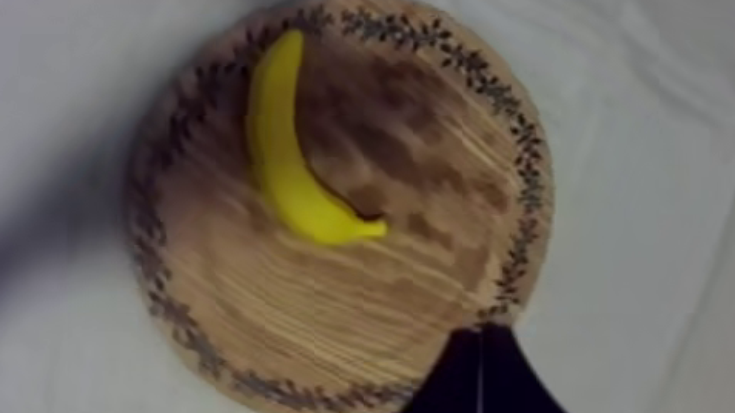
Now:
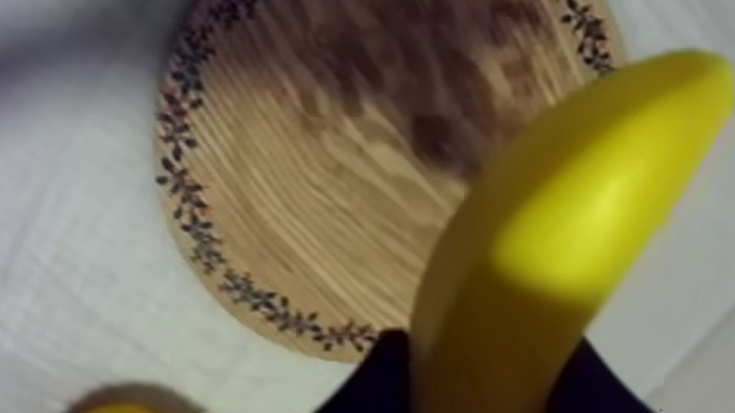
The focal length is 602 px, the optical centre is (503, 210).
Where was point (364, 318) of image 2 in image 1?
[364, 377]
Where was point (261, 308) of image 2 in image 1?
[272, 396]
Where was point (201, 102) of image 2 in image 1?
[166, 237]
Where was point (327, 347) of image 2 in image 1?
out of view
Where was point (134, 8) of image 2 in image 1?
[87, 177]
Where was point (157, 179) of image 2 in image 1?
[150, 310]
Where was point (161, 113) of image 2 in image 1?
[137, 256]
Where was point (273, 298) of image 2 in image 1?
[279, 383]
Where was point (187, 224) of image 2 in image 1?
[186, 341]
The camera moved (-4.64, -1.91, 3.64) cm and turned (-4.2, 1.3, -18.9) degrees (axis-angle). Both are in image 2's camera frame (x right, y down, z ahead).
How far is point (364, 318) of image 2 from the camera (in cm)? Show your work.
Same point in image 1: (364, 377)
Lens distortion: too large to triangulate
Estimated depth: about 38.2 cm
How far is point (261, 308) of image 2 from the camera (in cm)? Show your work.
Same point in image 1: (272, 396)
Lens distortion: too large to triangulate
Estimated depth: about 34.8 cm
